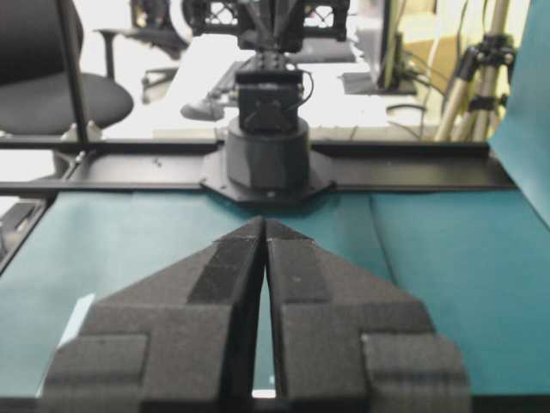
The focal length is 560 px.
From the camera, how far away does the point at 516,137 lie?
830 millimetres

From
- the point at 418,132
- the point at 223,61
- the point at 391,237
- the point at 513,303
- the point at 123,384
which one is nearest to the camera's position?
the point at 123,384

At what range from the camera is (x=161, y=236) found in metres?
0.709

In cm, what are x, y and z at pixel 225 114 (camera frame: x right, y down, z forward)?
(-9.2, -20.3, 112.2)

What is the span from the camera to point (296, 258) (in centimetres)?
11.4

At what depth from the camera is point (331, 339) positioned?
0.079 meters

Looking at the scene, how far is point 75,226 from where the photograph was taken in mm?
723

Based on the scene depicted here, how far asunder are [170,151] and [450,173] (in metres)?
0.447

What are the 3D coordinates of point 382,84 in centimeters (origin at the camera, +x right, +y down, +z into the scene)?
(25.5, -29.8, 128.1)

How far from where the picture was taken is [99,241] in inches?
27.35

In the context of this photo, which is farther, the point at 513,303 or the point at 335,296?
the point at 513,303

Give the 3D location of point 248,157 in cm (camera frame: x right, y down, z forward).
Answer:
(-3.0, -7.6, 74.7)

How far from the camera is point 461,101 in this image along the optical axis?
3.400 feet

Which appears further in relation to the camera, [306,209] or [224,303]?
[306,209]

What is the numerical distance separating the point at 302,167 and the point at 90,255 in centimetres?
30.0

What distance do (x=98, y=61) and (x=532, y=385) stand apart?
6.997 ft

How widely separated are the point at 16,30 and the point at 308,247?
195.5 cm

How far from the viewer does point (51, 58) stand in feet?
6.247

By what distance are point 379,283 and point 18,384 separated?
1.583 feet

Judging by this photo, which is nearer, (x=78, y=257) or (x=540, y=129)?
(x=78, y=257)

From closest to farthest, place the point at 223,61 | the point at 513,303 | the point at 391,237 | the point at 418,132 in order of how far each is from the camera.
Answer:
the point at 513,303 → the point at 391,237 → the point at 418,132 → the point at 223,61

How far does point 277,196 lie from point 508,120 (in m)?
0.390

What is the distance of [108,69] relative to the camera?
1.887 metres
